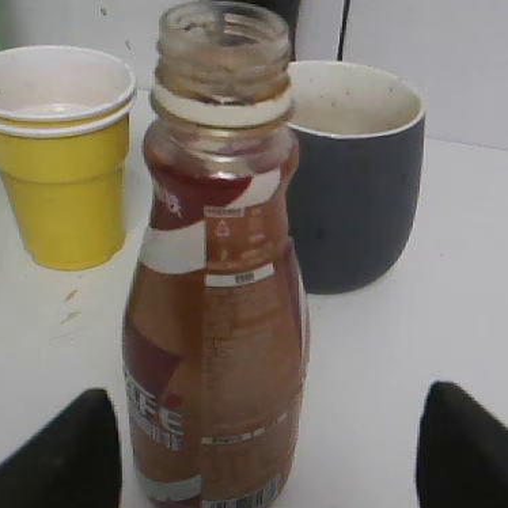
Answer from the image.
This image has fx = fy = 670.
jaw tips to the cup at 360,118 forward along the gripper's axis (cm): 23.6
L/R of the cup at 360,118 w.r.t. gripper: right
